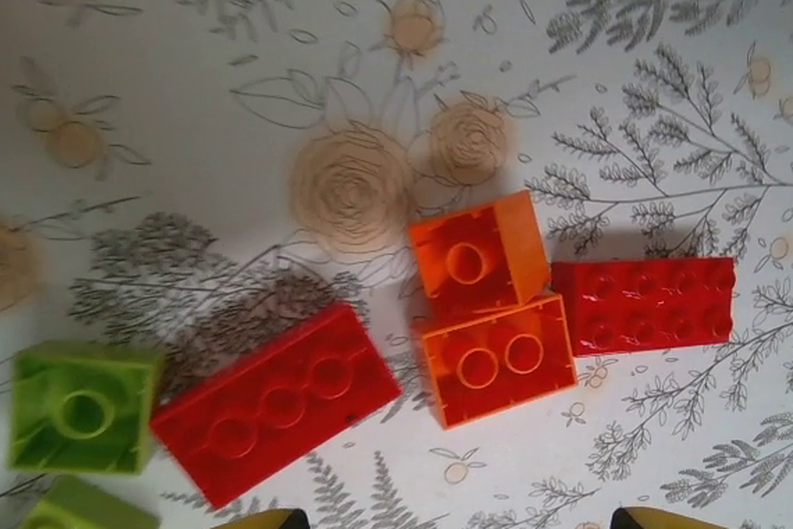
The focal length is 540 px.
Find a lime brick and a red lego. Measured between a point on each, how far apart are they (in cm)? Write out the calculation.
Lime brick: at (81, 396), depth ≈ 14.1 cm
Red lego: at (320, 379), depth ≈ 15.7 cm
Offset in the image plane ≈ 6.0 cm
Depth offset = 15.7 - 14.1 = 1.6 cm
Straight-line distance = sqrt(offset in the image plane^2 + depth offset^2) = sqrt(6.0^2 + 1.6^2) = 6.2 cm
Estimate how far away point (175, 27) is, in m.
0.151
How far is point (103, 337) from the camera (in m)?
0.159
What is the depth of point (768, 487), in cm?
24.2
